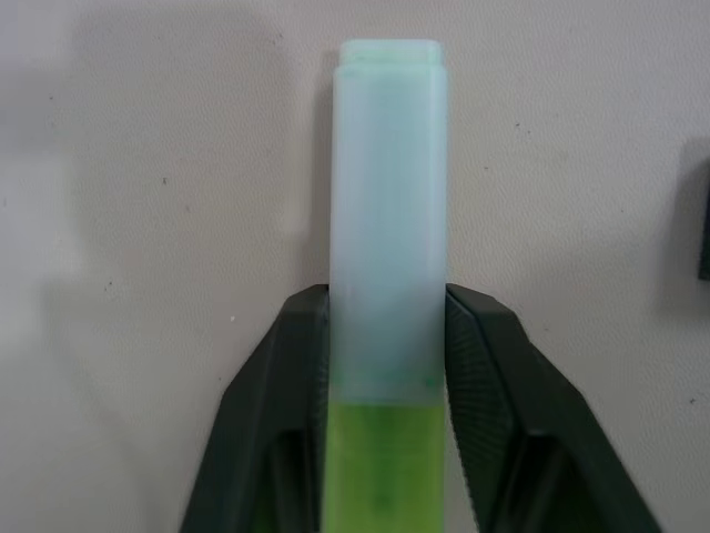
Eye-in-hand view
More than 0.15 metres between the camera and the surface at <195, 285>?
A. No
B. Yes
Answer: A. No
At what distance from the camera does the surface at <612, 185> appear?
A. 0.100 metres
B. 0.049 metres
Answer: A. 0.100 metres
From this vantage point, how far off is the surface at <53, 91>?
A. 0.182 metres
B. 0.109 metres
C. 0.066 metres
Answer: B. 0.109 metres
Distance of the green marker @ <388, 223> from the lens?
A. 0.052 metres
B. 0.094 metres
Answer: B. 0.094 metres
Which is further into the scene, the surface at <322, 412> or the surface at <488, 205>?
A. the surface at <488, 205>
B. the surface at <322, 412>
Answer: A. the surface at <488, 205>
How far is the surface at <130, 419> from me, looking through this camera?
A. 0.066 metres
B. 0.109 metres
Answer: B. 0.109 metres
Between the surface at <130, 419> and the surface at <322, 412>, what's the distance?
A. 0.125 metres
B. 0.065 metres
Answer: B. 0.065 metres
Range to the surface at <601, 118>?
A. 0.100 metres
B. 0.217 metres
C. 1.038 metres
D. 0.475 metres
Answer: A. 0.100 metres
